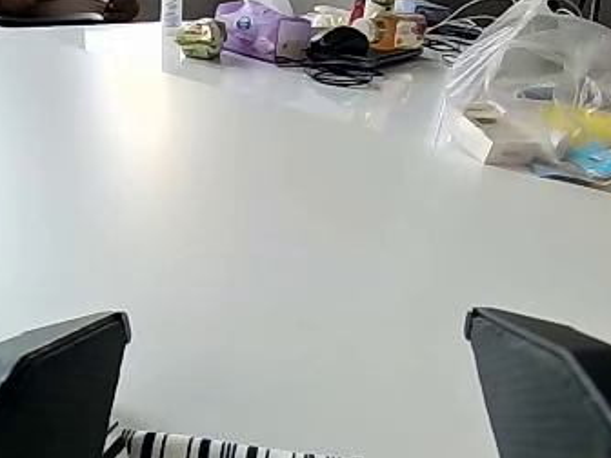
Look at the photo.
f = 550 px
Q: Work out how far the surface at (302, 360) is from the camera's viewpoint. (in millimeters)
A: approx. 241 millimeters
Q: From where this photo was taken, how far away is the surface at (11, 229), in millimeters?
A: approx. 310 millimeters
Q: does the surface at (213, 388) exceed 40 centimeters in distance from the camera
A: no
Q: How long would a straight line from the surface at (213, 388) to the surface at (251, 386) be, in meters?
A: approx. 0.016 meters
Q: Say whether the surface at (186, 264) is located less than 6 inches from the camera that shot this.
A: no
